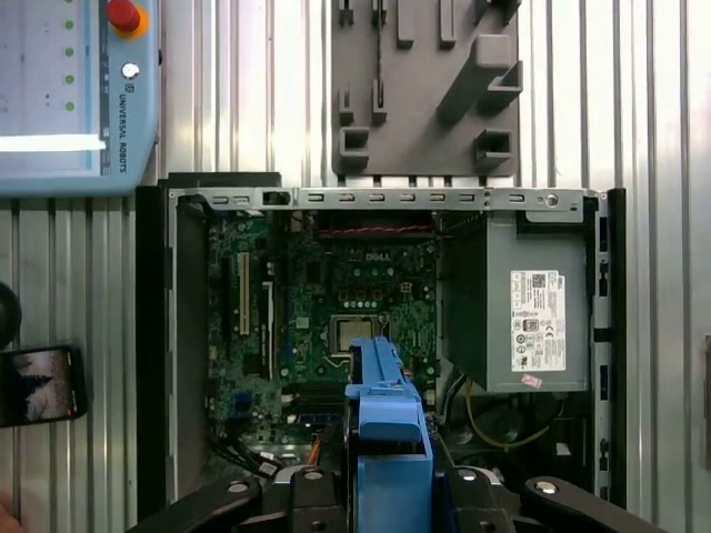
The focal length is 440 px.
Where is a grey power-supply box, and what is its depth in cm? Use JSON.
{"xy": [522, 300], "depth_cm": 33.6}
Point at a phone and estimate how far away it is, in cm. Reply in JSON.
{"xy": [39, 383], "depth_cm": 46.2}
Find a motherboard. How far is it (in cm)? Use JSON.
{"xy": [333, 300], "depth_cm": 47.0}
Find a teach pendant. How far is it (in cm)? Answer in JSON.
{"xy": [67, 88], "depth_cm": 44.5}
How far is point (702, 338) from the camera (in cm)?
50.5
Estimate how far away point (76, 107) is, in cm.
44.5
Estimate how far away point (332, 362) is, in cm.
46.9
